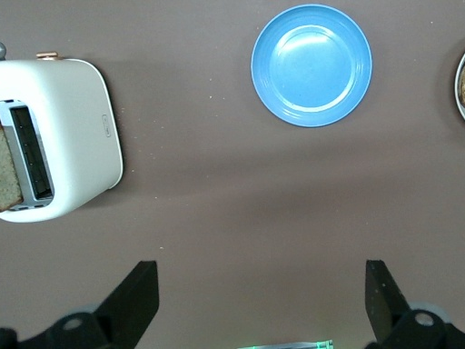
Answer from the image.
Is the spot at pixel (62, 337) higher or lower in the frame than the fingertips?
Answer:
Lower.
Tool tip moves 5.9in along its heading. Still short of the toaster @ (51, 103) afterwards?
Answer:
Yes.
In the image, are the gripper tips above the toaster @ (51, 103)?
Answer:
No.
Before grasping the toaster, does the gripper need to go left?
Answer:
Yes.
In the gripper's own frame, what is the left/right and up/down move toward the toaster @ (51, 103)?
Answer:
Left 11.8in, then up 3.1in.
